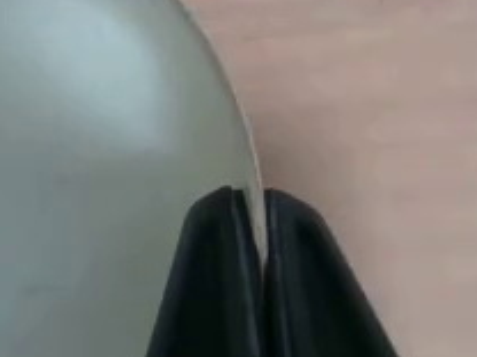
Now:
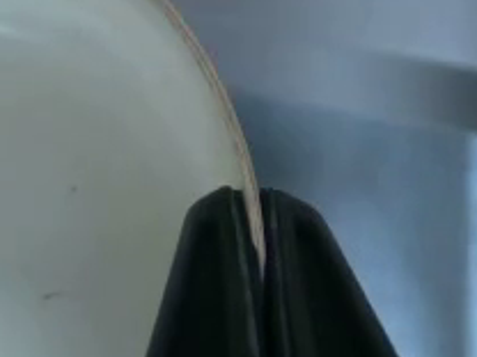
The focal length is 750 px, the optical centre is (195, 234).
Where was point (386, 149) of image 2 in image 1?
out of view
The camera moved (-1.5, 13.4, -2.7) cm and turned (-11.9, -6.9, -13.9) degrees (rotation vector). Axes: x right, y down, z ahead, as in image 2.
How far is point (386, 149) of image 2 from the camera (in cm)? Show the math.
Same point in image 1: out of view, so can't triangulate
Estimated depth ≈ 91.9 cm
